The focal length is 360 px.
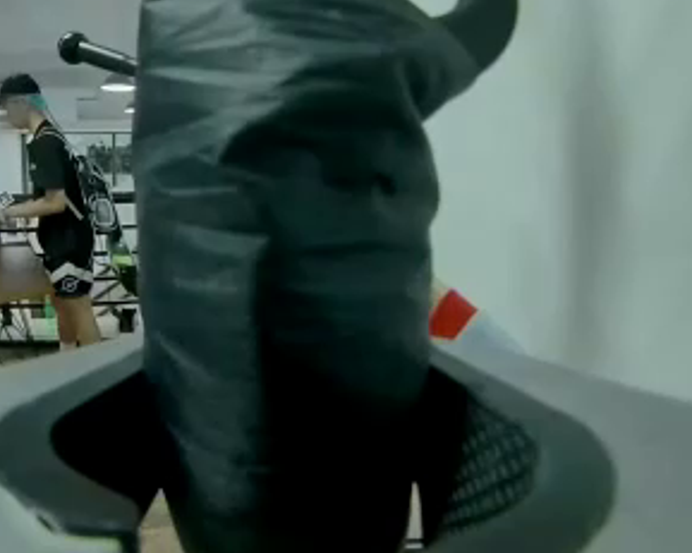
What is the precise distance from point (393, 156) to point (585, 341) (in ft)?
1.25

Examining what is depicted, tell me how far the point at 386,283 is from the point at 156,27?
0.217 feet

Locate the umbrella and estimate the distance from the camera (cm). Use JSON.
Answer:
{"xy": [298, 257], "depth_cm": 5.8}

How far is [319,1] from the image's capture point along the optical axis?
0.168ft

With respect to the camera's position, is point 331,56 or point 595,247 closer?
point 331,56

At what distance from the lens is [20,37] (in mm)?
2815

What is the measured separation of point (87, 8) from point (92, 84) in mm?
1258

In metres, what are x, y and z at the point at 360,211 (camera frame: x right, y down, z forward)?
(0.003, -0.011, 0.061)

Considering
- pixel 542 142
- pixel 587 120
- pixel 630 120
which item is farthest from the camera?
pixel 542 142

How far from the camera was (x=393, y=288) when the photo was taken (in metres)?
0.07

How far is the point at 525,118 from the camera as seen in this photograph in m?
0.35

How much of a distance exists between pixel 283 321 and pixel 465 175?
45.2 cm

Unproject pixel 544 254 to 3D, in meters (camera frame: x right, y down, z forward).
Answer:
(0.212, -0.013, 0.377)

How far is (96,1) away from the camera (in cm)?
277.9

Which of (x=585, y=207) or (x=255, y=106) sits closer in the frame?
(x=255, y=106)

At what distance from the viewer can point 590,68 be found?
0.897 ft

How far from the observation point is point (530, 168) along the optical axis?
0.37 metres

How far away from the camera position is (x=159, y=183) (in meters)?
0.06
